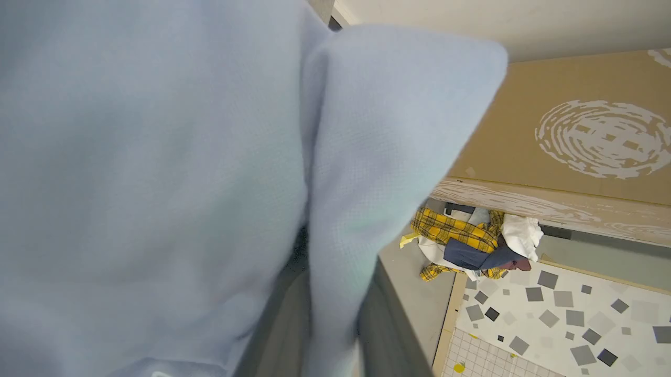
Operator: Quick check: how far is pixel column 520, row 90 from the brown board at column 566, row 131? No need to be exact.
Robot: roughly 0.11 m
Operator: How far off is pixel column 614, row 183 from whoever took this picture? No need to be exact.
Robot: roughly 0.35 m
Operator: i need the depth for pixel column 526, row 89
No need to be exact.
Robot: roughly 0.46 m
